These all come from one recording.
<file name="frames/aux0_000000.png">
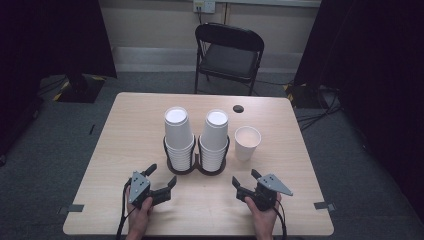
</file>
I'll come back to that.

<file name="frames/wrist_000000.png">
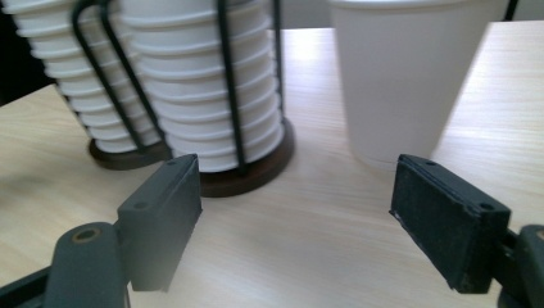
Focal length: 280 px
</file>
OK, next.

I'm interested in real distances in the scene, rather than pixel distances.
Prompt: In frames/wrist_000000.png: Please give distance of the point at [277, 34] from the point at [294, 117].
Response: 9.0 cm

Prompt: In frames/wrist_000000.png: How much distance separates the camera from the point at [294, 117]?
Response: 26.5 cm

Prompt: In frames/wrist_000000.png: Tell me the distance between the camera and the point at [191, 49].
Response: 14.2 cm

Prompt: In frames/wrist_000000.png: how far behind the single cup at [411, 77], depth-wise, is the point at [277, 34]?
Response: 4.5 cm

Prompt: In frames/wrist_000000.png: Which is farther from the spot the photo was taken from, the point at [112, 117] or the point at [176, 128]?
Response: the point at [112, 117]

